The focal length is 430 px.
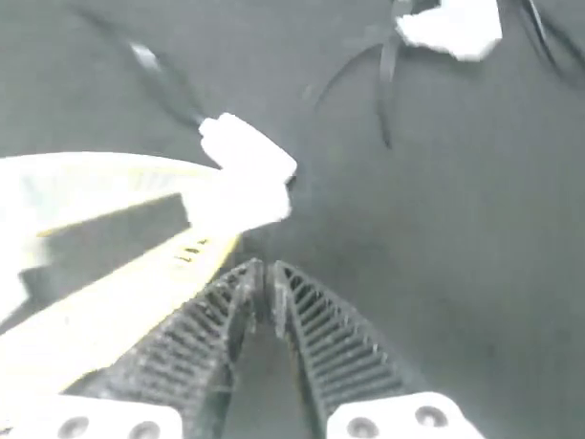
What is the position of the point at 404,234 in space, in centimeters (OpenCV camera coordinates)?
(7.6, 1.0, 29.2)

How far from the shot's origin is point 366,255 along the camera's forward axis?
11.34 inches

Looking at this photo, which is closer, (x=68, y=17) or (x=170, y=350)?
(x=170, y=350)

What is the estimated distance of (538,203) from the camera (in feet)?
0.999

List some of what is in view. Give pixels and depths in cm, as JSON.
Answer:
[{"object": "held plug", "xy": [247, 168], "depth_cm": 27.2}]

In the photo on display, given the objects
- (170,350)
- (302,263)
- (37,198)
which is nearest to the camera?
(170,350)

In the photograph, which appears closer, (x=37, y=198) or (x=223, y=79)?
(x=37, y=198)

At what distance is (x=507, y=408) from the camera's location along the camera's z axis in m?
0.284

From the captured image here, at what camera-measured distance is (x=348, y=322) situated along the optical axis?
0.103 metres

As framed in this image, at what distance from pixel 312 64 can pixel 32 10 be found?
192mm

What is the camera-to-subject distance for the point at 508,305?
29.3 centimetres

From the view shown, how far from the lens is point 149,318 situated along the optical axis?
135mm

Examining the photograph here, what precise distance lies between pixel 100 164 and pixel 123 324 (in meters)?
0.049

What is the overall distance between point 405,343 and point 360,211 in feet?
0.296

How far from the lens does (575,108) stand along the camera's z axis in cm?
31.6

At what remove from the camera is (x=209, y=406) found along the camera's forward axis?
0.273 feet

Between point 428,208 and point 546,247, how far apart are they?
0.282ft

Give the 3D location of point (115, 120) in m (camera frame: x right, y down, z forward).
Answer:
(-0.116, -0.065, 0.285)
